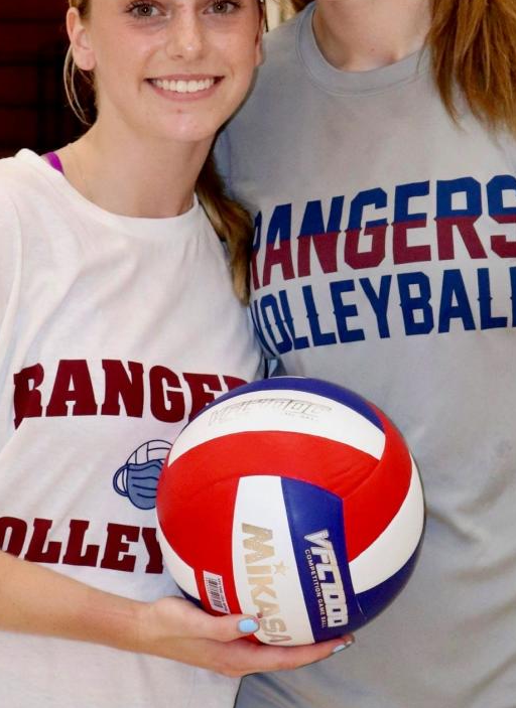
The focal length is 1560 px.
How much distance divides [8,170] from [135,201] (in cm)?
14

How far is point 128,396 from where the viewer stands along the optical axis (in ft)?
5.14

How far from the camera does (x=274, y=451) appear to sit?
1470 mm

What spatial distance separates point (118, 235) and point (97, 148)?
0.36 ft

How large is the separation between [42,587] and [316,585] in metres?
0.26

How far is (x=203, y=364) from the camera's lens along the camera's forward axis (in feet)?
5.36

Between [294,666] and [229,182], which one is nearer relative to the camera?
[294,666]

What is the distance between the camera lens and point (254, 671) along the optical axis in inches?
59.0

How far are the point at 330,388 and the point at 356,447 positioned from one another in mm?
84

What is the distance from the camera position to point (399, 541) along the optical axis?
1468 millimetres

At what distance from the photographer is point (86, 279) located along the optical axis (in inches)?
62.0

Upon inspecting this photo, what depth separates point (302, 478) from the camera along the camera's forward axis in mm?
1466

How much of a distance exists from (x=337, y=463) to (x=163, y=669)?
1.00ft

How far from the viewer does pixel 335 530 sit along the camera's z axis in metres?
1.45

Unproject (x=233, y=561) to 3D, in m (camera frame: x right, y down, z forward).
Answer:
(-0.02, 0.19, 1.45)

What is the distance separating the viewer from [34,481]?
60.8 inches

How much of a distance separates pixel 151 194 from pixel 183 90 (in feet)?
0.40

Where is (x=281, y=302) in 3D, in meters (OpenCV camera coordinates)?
(0.02, -0.05, 1.63)

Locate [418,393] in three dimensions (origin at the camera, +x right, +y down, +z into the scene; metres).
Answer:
(0.16, 0.04, 1.57)

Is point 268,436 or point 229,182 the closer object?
point 268,436
